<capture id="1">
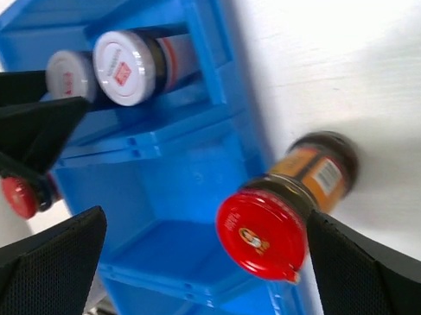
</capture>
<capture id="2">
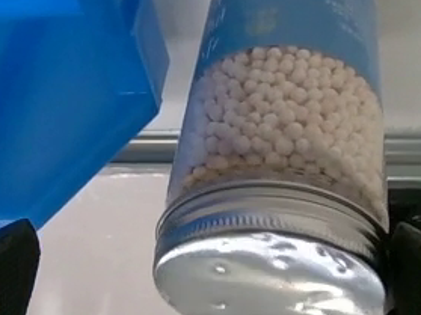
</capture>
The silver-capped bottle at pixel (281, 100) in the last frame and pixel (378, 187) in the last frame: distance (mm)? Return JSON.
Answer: {"value_mm": 32}
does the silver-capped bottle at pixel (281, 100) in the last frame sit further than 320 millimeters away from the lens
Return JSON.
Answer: {"value": false}
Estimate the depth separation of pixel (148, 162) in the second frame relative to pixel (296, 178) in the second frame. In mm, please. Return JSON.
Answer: {"value_mm": 220}
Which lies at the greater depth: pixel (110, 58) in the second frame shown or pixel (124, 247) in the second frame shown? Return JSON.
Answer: {"value": "pixel (124, 247) in the second frame shown"}
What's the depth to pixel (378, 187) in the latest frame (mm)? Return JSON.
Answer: {"value_mm": 141}
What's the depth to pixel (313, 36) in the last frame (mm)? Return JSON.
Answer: {"value_mm": 160}
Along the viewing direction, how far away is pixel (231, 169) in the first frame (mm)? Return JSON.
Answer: {"value_mm": 383}
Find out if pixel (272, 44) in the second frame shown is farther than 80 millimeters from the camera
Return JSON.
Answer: {"value": true}
